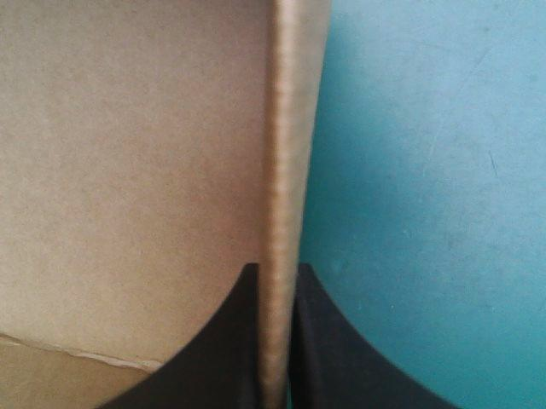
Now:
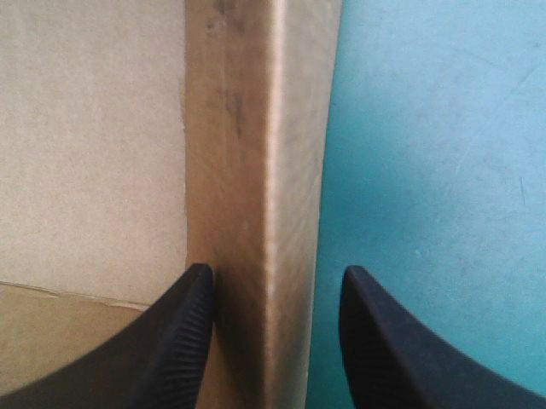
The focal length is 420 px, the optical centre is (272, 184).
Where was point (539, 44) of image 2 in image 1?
[489, 29]
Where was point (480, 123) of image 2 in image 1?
[446, 106]
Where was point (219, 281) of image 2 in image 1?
moved
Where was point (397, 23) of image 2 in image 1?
[360, 25]
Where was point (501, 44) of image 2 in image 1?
[455, 33]
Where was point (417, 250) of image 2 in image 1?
[405, 230]
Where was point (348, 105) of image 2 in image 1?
[325, 103]
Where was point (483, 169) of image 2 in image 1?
[454, 147]
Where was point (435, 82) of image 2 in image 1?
[401, 73]
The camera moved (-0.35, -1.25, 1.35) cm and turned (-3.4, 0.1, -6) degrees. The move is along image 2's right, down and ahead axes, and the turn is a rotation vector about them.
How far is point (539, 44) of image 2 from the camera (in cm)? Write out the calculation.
In image 1: (489, 29)
Lens distortion: small
With the camera's turn undone = (489, 29) rotated by (3.4, -0.1, 6) degrees = (510, 25)
Disparity in x = 510 - 539 = -29 px
Pixels from centre = 510 - 272 = 238 px
Depth = (focal length * move right - pixels from centre * move ahead) / disparity = (420 * (-0.35) - 238 * 1.35) / (-29) = (-147 - 321.3) / (-29) = -468.3 / (-29) = 16.1 cm
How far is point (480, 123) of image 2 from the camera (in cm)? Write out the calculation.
In image 1: (446, 106)
Lens distortion: small
With the camera's turn undone = (446, 106) rotated by (3.4, -0.1, 6) degrees = (456, 99)
Disparity in x = 456 - 480 = -24 px
Pixels from centre = 456 - 272 = 184 px
Depth = (focal length * move right - pixels from centre * move ahead) / disparity = (420 * (-0.35) - 184 * 1.35) / (-24) = (-147 - 248.4) / (-24) = -395.4 / (-24) = 16.5 cm
